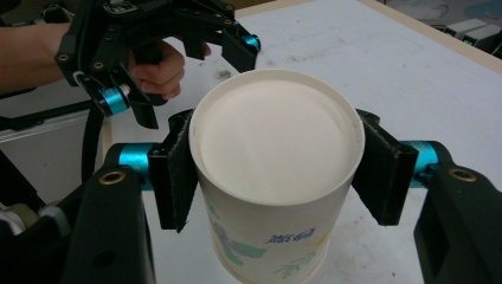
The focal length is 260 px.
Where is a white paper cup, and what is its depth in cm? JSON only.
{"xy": [277, 133], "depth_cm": 8.9}
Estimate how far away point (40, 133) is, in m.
1.255
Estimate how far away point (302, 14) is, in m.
0.508
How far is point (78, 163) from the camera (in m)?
1.116
